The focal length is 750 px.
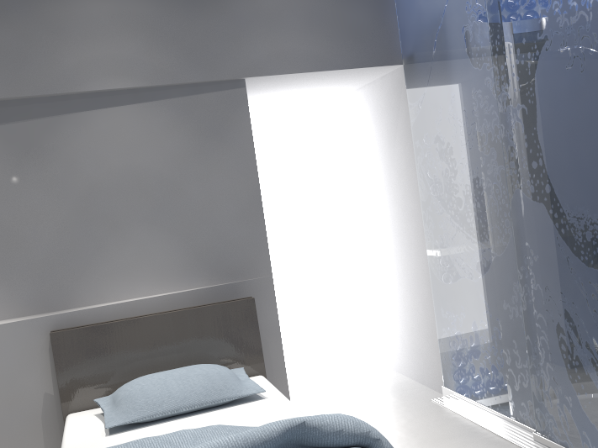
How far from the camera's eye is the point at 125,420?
10.5 ft

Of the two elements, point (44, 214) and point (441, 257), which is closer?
point (44, 214)

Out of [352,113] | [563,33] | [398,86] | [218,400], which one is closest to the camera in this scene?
[563,33]

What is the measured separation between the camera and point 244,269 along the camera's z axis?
4137 mm

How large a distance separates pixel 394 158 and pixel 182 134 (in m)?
1.41

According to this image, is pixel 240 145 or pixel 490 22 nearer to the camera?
pixel 490 22

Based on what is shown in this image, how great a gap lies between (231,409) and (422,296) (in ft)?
5.68

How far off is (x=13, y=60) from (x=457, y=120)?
2.25 meters

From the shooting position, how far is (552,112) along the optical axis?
9.80 ft

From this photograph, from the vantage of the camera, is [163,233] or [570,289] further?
[163,233]

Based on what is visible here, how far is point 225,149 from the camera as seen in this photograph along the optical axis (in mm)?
4112

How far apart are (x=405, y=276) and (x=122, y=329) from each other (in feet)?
6.28

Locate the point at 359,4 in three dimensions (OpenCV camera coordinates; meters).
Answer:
(0.35, -1.26, 4.30)

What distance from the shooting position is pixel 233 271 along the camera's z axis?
13.5 ft

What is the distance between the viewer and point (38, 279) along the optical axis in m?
3.86

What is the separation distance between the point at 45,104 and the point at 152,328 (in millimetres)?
1269

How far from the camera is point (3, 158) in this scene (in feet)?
12.5

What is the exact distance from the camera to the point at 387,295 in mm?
5193

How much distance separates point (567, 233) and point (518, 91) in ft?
2.15

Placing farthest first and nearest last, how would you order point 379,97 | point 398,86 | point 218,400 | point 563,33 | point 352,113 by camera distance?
point 352,113 > point 379,97 > point 398,86 > point 218,400 > point 563,33

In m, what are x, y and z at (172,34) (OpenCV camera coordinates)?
(-0.67, -1.00, 4.00)

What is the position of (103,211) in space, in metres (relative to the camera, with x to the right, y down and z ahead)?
(-1.02, -0.07, 3.95)

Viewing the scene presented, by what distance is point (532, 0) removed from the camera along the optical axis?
3013mm
